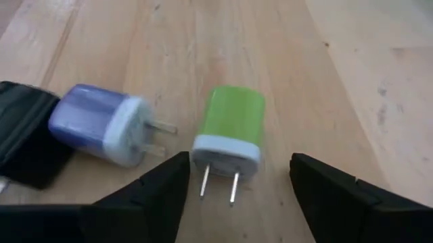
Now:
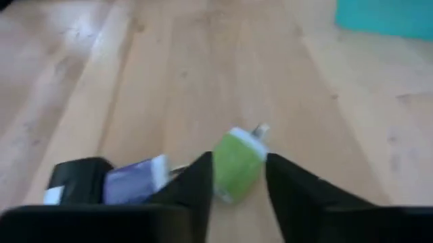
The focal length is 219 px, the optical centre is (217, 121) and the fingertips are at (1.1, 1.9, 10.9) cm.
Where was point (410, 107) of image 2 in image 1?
[403, 60]
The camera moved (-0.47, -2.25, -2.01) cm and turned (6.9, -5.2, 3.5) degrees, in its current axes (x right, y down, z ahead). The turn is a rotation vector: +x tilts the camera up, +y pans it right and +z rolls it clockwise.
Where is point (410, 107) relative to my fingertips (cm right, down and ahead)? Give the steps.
Match in image 1: (403, 60)
Lens distortion: small
Corrected for the turn = (403, 60) rotated by (-6.9, 5.2, -3.5) degrees = (430, 71)
Parallax in y = 71 - 107 = -36 px
Pixels from centre = 71 - 121 = -50 px
Depth = (focal length * move down - pixels from centre * move ahead) / parallax = (219 * (-2.25) - (-50) * (-2.01)) / (-36) = (-492.75 - 100.5) / (-36) = -593.25 / (-36) = 16.5 cm
Right of the camera ~ 14.7 cm
Down from the camera ~ -1.1 cm
Offset = (right, down, depth) - fingertips = (14.7, -1.1, 16.5) - (1.1, 1.9, 10.9) = (13.6, -3.0, 5.6) cm
Would closing now pinch that exact spot? no
